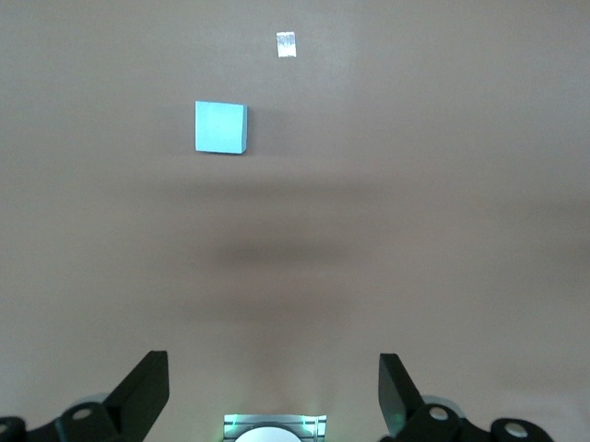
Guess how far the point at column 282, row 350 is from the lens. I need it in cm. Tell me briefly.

Close to 64.3 cm.

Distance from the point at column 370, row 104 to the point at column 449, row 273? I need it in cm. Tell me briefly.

Close to 31.3 cm.

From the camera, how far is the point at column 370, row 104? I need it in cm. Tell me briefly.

Roughly 51.2 cm from the viewpoint.

